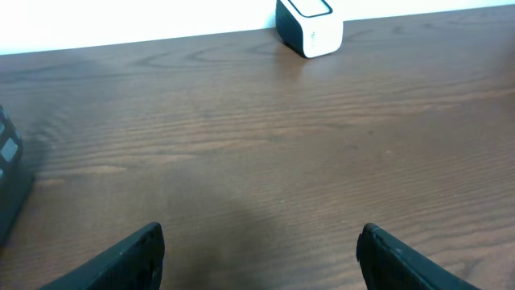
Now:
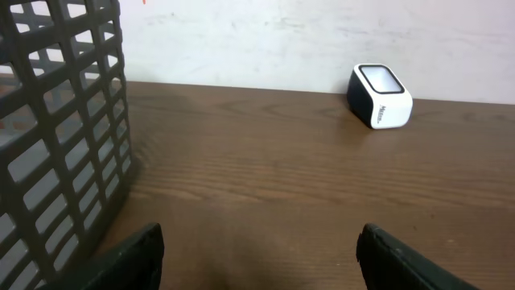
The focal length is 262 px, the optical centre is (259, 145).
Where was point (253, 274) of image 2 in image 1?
[194, 233]
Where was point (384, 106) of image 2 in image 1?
[314, 31]
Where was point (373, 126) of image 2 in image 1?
[307, 54]
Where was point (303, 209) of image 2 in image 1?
[242, 154]
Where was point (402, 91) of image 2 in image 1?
[331, 11]
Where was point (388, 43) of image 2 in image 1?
out of view
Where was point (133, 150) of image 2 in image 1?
[32, 132]
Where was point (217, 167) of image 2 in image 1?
[141, 130]
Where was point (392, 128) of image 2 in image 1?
[327, 54]
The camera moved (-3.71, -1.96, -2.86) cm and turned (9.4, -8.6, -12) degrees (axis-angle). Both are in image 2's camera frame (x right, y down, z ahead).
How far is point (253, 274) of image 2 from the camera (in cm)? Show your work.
In image 1: (194, 233)
Lens distortion: small
With the camera's turn undone = (194, 233) rotated by (-9.4, 8.6, 12) degrees = (210, 268)
Shift in x = 210 − 253 = -43 px
Pixels from centre = 210 − 259 = -49 px
Depth = (focal length × move right − pixels from centre × move ahead) / shift = (262 × (-3.71) − (-49) × (-2.86)) / (-43) = (-972.02 − 140.14) / (-43) = -1112.16 / (-43) = 25.9 cm
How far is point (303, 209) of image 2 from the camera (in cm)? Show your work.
In image 1: (242, 154)
Lens distortion: small
With the camera's turn undone = (242, 154) rotated by (-9.4, 8.6, 12) degrees = (275, 198)
Shift in x = 275 − 303 = -28 px
Pixels from centre = 275 − 259 = 16 px
Depth = (focal length × move right − pixels from centre × move ahead) / shift = (262 × (-3.71) − 16 × (-2.86)) / (-28) = (-972.02 − (-45.76)) / (-28) = -926.26 / (-28) = 33.1 cm
